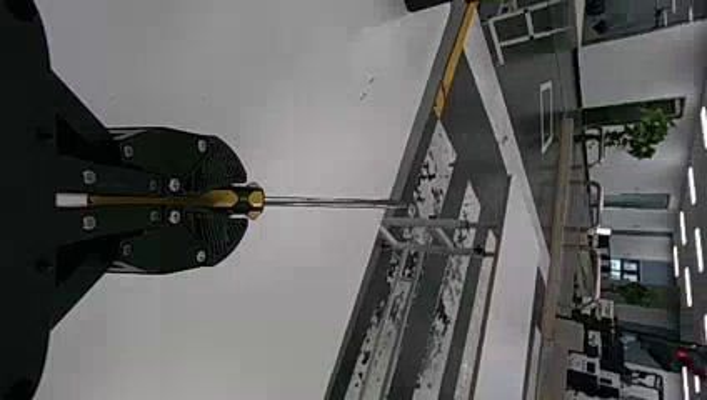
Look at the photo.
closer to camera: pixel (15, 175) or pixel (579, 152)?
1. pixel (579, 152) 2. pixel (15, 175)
2.

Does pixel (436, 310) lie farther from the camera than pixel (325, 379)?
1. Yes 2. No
1.

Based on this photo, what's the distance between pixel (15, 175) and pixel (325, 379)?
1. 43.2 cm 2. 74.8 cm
1.

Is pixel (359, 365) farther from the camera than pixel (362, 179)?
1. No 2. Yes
2.

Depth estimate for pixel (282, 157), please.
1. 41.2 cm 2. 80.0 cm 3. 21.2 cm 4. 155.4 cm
1.

